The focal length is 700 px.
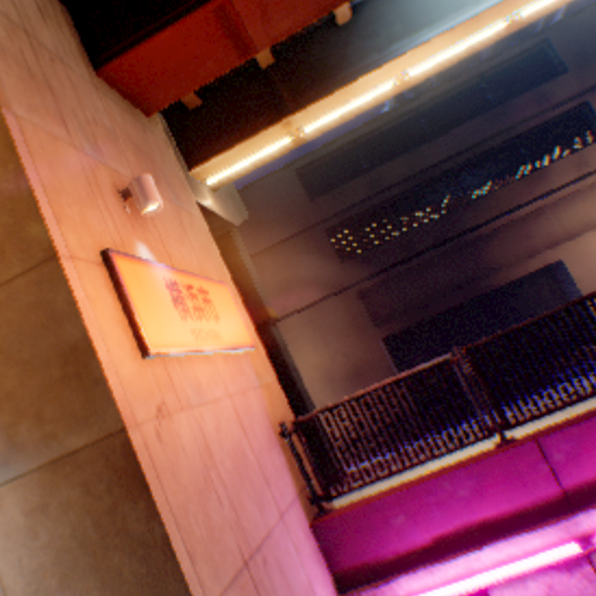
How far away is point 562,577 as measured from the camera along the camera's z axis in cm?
890

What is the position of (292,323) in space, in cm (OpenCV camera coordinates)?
(-48, 98, 3049)

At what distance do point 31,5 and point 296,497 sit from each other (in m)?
7.12

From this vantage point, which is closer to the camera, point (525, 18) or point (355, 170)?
point (525, 18)

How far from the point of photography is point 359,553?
30.4 ft

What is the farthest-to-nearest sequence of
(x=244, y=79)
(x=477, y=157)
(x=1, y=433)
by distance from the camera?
(x=477, y=157), (x=244, y=79), (x=1, y=433)

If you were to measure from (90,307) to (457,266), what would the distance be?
25.5 metres

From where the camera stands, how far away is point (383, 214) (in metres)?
31.2

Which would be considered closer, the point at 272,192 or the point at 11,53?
the point at 11,53

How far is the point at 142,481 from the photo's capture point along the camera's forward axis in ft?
17.5

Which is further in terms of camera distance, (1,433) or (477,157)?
(477,157)

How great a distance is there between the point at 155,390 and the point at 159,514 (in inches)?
51.2

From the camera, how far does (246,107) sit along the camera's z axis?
14649mm

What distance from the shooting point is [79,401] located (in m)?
5.44

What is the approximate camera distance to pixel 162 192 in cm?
997

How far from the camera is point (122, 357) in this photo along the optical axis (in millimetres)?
5892

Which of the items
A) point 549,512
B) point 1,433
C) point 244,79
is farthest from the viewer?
point 244,79

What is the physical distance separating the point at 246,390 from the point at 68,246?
13.8ft

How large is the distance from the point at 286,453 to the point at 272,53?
8.72 metres

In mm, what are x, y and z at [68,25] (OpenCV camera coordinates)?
(-3253, -3870, 9177)

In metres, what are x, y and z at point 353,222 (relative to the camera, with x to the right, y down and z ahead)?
(2.17, -3.41, 31.39)

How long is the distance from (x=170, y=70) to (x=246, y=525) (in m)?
6.74

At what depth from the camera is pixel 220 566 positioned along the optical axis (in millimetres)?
5978
